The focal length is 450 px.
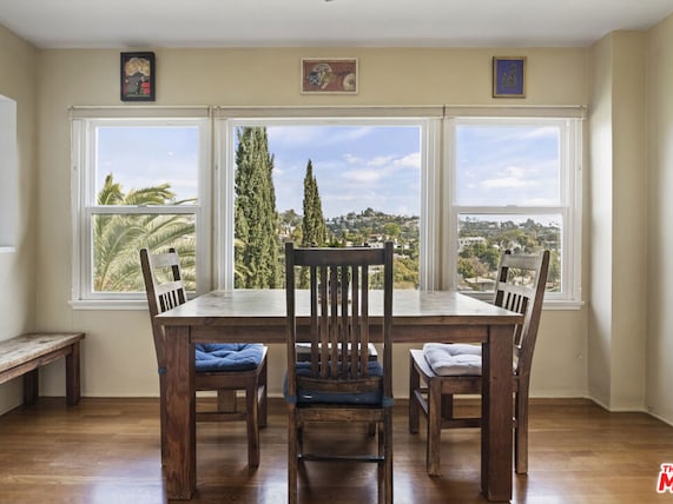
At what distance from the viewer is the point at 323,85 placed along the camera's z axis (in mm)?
3096

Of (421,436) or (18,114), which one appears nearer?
(421,436)

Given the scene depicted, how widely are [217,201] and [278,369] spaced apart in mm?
1237

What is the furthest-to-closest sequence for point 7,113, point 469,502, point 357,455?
point 7,113, point 357,455, point 469,502

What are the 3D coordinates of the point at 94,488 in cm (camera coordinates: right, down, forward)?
(-105, 103, 196)

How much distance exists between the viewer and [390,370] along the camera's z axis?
170 cm

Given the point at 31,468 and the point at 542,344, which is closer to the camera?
the point at 31,468

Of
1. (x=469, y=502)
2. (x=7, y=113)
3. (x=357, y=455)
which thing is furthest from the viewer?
(x=7, y=113)

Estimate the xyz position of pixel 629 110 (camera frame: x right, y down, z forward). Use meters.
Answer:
(1.87, -0.91, 2.87)

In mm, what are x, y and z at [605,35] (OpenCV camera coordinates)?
(1752, -1411, 2939)

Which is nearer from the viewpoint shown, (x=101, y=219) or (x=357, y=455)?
(x=357, y=455)

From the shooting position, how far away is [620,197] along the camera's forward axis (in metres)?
2.88

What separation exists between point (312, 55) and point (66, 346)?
2.53m

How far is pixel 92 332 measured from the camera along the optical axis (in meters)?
3.13

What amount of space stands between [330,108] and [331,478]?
2.27 metres

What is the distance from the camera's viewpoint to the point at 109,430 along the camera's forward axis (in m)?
2.58

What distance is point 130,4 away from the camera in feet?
8.46

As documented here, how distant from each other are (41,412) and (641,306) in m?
3.87

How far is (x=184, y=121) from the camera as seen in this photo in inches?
124

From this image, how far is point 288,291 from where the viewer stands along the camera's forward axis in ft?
5.46

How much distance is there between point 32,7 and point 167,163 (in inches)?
44.6

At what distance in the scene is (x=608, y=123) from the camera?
9.53 feet

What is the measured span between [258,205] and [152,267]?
1183 millimetres
